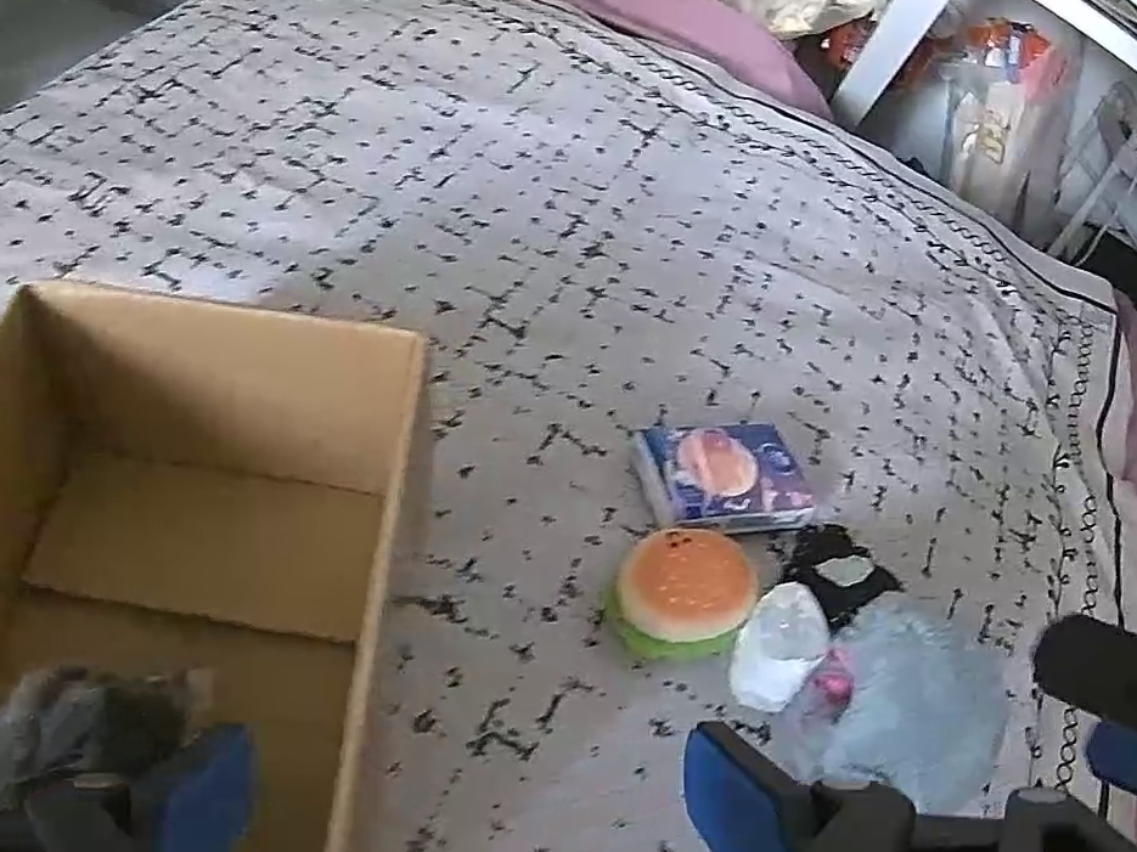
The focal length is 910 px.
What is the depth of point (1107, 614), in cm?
42.9
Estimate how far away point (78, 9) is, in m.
1.412
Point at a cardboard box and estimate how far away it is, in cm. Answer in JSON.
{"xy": [148, 481], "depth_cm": 35.5}
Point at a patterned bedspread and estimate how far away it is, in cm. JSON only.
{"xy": [620, 240], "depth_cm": 51.3}
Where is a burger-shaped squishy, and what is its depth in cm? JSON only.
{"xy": [681, 596], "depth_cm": 33.7}
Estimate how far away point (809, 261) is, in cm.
53.4
